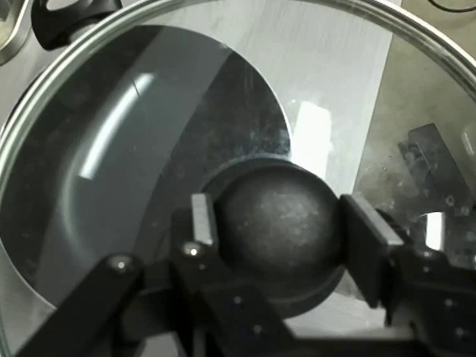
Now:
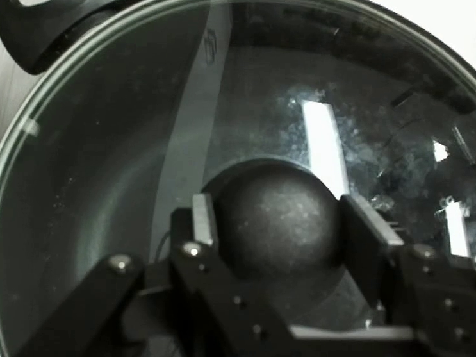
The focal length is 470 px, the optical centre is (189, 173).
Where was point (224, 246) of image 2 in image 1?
moved
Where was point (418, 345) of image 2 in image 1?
on the gripper
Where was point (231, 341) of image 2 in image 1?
on the gripper
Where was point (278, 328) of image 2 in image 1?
on the gripper
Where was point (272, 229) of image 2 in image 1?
moved
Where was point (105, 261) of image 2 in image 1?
on the gripper
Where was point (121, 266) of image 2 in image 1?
on the gripper
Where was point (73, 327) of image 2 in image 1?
on the gripper
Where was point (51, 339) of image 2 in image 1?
on the gripper
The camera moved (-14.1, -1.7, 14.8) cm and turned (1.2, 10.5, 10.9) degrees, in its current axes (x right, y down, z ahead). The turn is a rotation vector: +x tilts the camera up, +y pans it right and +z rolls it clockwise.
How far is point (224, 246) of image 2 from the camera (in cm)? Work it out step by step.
Same point in image 1: it moved, so can't triangulate
Depth ≈ 16.3 cm
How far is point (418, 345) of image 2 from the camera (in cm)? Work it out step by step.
Same point in image 1: it moves with the camera, so can't triangulate
Depth ≈ 9.4 cm
